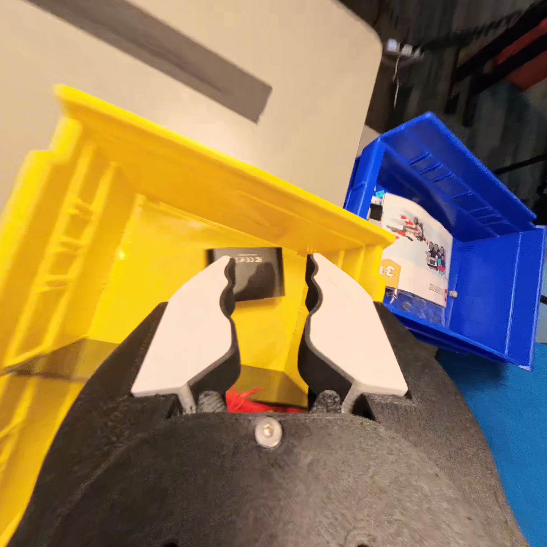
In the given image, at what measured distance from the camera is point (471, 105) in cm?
157.7

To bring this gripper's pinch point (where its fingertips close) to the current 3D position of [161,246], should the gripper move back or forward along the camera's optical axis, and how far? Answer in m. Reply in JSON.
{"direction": "forward", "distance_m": 0.068}

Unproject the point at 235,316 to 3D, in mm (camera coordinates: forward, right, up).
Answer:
(232, -38, -43)

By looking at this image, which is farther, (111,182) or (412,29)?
(412,29)

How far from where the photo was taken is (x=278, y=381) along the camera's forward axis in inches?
8.32

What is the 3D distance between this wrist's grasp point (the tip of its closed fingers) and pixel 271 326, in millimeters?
118

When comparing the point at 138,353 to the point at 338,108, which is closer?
the point at 138,353

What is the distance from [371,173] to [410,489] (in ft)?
0.966

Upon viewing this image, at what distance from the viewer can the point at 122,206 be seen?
0.184m

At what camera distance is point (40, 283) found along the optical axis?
12.4 cm

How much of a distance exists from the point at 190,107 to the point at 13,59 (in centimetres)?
13.2

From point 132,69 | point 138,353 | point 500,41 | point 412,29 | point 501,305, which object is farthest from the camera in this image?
point 412,29

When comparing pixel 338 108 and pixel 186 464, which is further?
pixel 338 108

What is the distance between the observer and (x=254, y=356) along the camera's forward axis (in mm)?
236

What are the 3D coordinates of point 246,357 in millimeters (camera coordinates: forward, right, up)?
(233, -27, -86)

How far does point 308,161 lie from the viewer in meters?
0.265

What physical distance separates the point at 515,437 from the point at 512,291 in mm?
203

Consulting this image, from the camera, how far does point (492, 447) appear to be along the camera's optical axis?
330 mm

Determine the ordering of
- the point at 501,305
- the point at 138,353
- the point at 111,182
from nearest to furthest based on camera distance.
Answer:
the point at 138,353 → the point at 111,182 → the point at 501,305

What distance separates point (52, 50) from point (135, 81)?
61 millimetres

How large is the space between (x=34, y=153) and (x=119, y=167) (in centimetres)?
6.0

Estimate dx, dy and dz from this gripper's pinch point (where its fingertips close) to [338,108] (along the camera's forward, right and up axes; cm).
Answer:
(13.4, 8.0, 19.2)

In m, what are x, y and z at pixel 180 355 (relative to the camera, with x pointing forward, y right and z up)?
(0.071, -0.029, -0.025)

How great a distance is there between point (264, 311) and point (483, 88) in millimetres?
2340

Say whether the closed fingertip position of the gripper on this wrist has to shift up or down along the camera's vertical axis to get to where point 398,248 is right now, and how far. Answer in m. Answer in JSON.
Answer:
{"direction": "up", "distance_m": 0.026}

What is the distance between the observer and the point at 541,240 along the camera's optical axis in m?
0.336

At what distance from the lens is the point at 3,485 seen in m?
0.142
